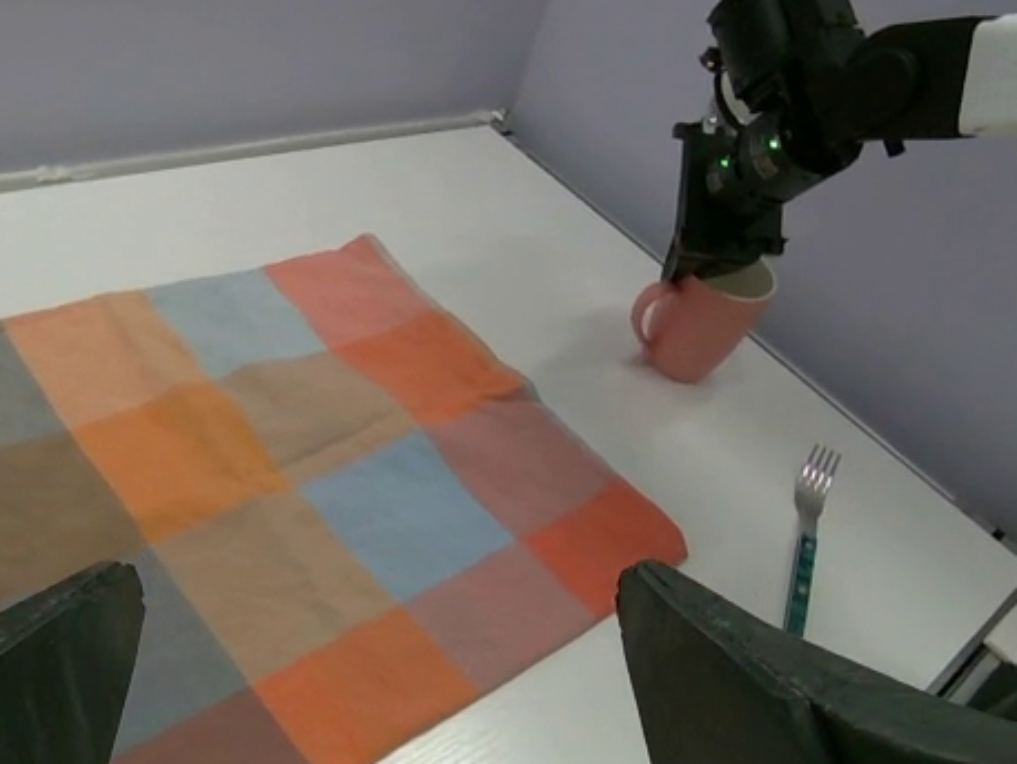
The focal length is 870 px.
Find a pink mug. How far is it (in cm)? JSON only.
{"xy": [690, 324], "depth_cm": 68.9}
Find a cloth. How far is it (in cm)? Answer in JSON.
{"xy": [354, 513], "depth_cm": 54.7}
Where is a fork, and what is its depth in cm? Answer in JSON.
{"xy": [815, 480], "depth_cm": 68.3}
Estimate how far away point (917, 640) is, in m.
0.61
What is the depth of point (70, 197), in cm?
69.0
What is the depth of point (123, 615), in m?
0.14
